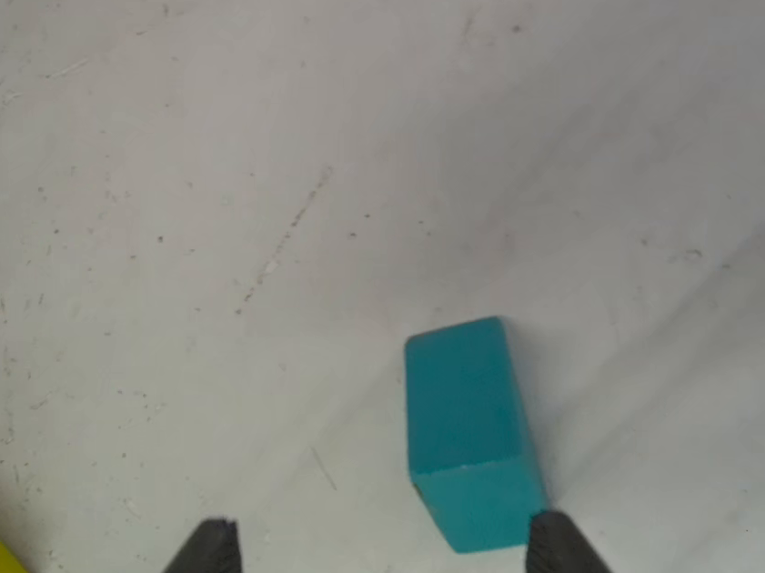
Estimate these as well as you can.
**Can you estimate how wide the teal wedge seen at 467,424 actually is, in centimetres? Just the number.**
3.2

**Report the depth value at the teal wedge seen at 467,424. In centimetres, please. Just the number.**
15.8

